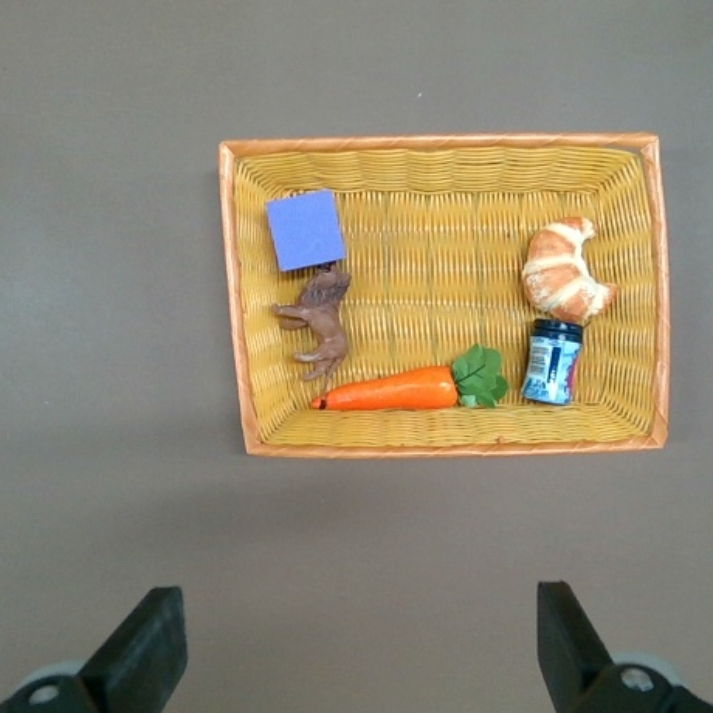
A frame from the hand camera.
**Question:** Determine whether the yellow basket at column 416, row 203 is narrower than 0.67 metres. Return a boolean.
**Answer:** true

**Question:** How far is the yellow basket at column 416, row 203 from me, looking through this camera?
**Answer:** 58.6 centimetres

